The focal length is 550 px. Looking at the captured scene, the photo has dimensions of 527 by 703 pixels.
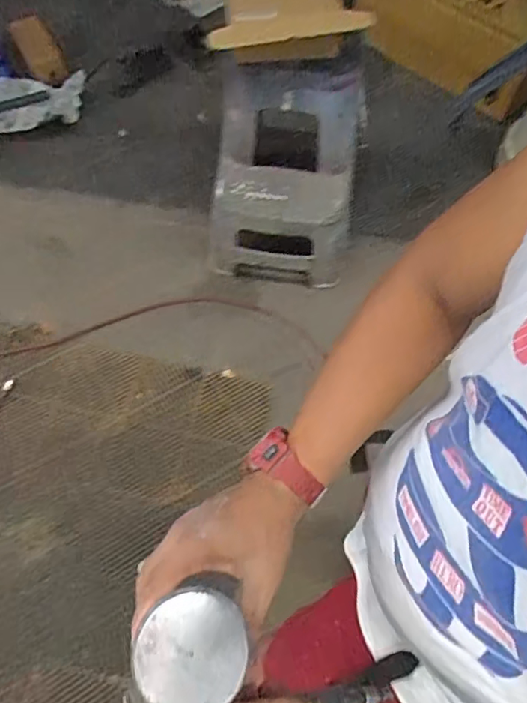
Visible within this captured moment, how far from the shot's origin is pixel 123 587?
1374 millimetres

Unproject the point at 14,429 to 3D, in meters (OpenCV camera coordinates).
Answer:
(-0.679, 0.213, 1.491)

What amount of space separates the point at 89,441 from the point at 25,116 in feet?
4.00

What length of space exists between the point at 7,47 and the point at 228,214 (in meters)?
1.34

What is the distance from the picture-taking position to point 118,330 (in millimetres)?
1597

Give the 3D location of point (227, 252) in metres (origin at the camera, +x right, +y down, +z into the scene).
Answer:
(-0.108, -0.298, 1.656)

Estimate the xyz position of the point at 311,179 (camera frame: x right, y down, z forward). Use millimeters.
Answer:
(141, -503, 1600)

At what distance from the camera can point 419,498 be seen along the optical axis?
16.21 inches

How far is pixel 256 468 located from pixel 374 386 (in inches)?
5.05

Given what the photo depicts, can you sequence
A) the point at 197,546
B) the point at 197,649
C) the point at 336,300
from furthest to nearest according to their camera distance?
the point at 336,300 → the point at 197,546 → the point at 197,649

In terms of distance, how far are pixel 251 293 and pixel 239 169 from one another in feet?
1.22

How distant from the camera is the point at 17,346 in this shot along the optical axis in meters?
1.60

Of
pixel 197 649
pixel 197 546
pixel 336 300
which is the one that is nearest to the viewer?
pixel 197 649

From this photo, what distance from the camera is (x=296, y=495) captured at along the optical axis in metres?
0.47

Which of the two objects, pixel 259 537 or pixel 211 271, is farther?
pixel 211 271

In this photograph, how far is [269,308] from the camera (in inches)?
66.67

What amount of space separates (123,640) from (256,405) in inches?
26.82

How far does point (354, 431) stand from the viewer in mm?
469

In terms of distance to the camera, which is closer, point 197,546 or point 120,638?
point 197,546

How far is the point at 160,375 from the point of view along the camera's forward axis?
1.60 metres

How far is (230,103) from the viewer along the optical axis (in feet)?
4.71

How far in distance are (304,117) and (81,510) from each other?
1.26 m
